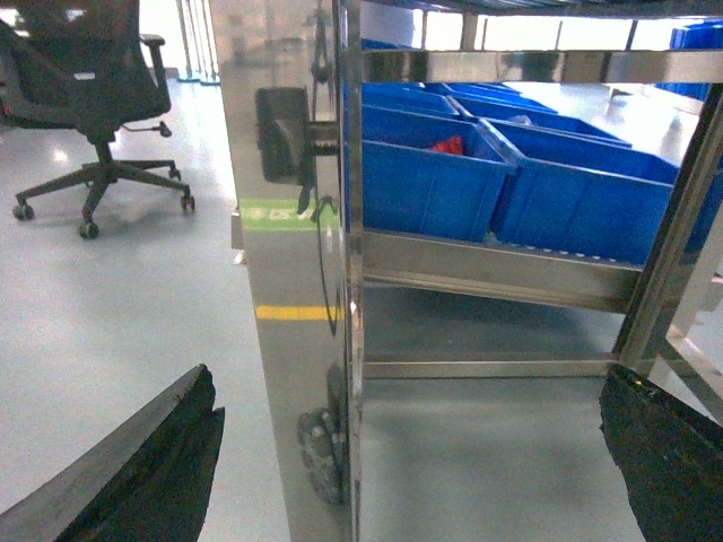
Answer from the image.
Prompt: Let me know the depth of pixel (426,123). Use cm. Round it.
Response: 110

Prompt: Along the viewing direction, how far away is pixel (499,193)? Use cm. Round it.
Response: 90

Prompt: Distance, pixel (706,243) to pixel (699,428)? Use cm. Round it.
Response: 81

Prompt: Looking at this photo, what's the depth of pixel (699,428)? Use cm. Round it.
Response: 7

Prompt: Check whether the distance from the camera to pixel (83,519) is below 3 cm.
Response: no

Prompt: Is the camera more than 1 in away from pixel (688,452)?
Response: yes

